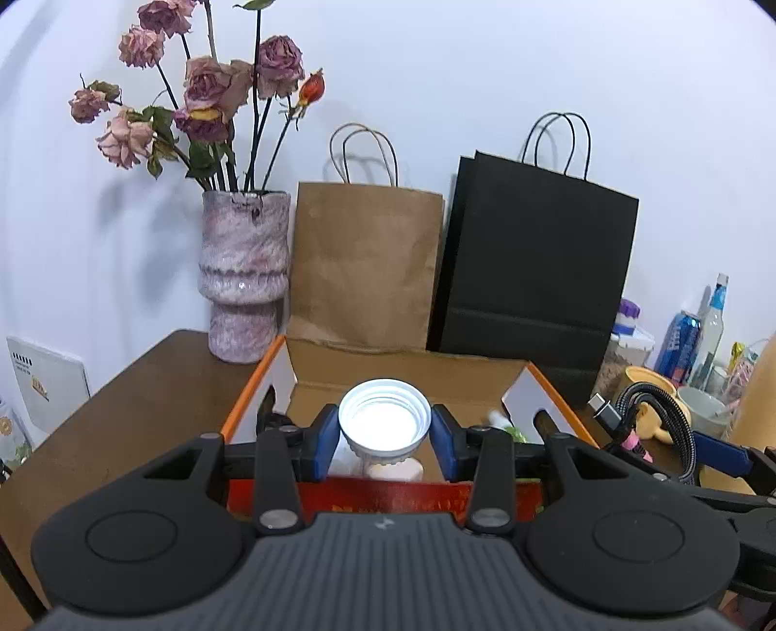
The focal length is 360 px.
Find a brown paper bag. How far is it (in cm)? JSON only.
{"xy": [364, 244], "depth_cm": 48.4}
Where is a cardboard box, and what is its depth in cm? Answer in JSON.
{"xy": [308, 375], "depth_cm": 46.1}
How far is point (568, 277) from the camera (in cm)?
43.7
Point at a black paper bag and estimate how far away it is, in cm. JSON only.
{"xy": [537, 248], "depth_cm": 43.0}
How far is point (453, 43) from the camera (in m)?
0.430
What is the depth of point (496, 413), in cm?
46.3
